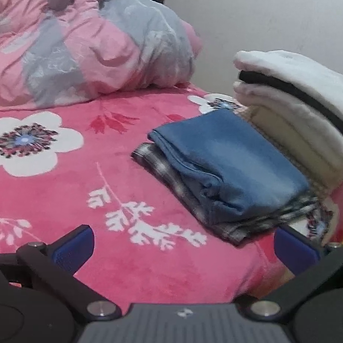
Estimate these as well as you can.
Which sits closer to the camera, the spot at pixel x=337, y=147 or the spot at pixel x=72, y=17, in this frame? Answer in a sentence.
Between the spot at pixel x=337, y=147 and the spot at pixel x=72, y=17, the lens is nearest to the spot at pixel x=337, y=147.

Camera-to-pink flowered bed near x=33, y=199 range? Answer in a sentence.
The estimated depth of the pink flowered bed near x=33, y=199 from the camera is 37.2 cm.

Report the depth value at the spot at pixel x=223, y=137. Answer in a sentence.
The distance from the camera to the spot at pixel x=223, y=137 is 49.8 cm.

